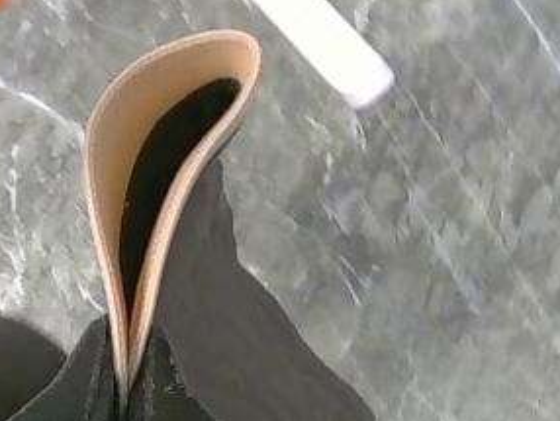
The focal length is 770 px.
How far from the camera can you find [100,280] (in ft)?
1.490

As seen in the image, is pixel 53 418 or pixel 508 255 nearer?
pixel 53 418

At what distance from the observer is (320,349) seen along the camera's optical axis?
439mm

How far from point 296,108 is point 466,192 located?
4.17 inches

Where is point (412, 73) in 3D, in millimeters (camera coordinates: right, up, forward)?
(73, 77, 452)

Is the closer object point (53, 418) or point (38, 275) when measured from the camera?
point (53, 418)

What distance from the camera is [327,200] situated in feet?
1.469

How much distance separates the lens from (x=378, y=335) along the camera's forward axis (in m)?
0.438

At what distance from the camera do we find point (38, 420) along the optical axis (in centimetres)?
9.0

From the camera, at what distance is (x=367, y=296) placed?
44.0cm

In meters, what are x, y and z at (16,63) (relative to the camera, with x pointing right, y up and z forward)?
(-0.167, 0.094, 0.473)

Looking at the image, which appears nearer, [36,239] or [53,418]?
[53,418]

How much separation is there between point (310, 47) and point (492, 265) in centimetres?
15.6

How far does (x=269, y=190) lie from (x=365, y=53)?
93 mm

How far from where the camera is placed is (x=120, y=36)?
469 mm

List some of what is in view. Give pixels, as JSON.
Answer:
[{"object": "tan waistband", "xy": [140, 185]}]

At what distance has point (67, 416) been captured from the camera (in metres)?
0.092

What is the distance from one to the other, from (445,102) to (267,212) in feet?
0.381
